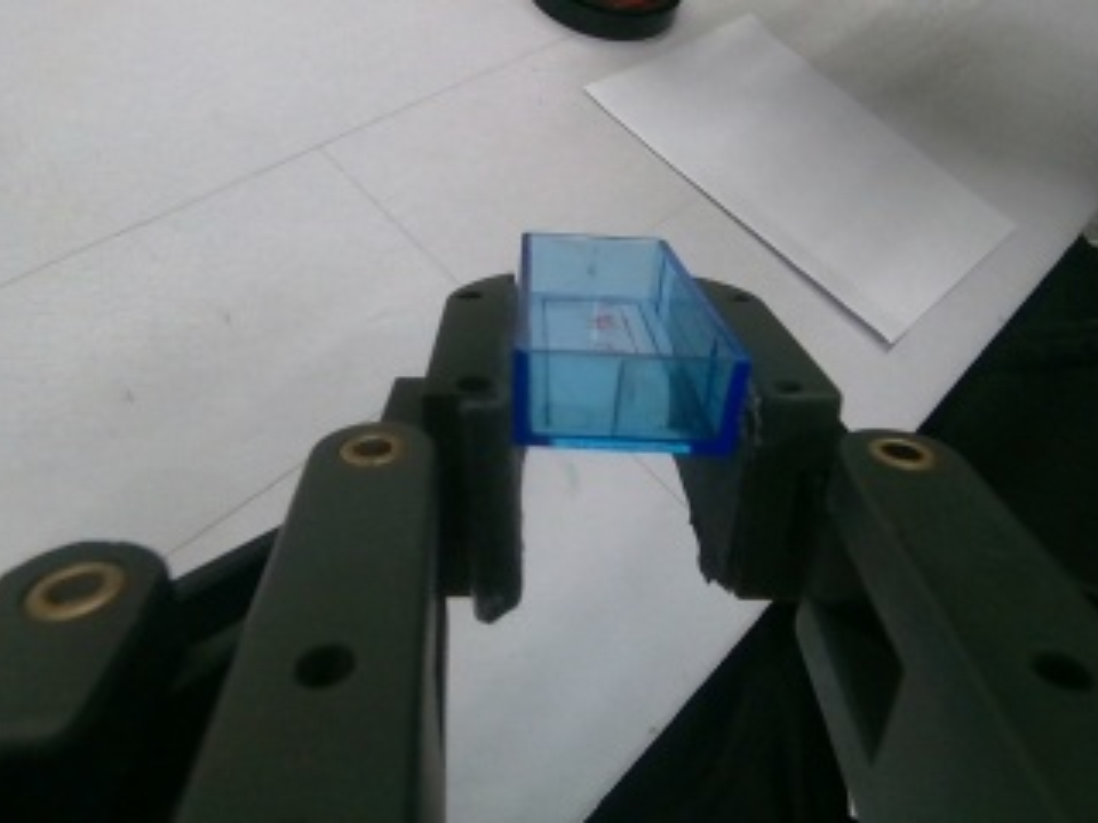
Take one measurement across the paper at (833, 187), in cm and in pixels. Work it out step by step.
Physical size ≈ 14.5 cm
Opposite edges: (671, 56), (953, 285)
Size in the image = sqrt((953 - 671)^2 + (285 - 56)^2) = 363 px
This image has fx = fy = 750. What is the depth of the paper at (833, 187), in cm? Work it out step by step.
Distance from the camera = focal length * physical size / size in the image = 750 * 14.5 / 363 = 30.0 cm
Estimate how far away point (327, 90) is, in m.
0.260
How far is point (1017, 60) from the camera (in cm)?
36.5
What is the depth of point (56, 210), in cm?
21.4
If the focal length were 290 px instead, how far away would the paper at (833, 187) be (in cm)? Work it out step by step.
Distance from the camera = focal length * physical size / size in the image = 290 * 14.5 / 363 = 11.6 cm
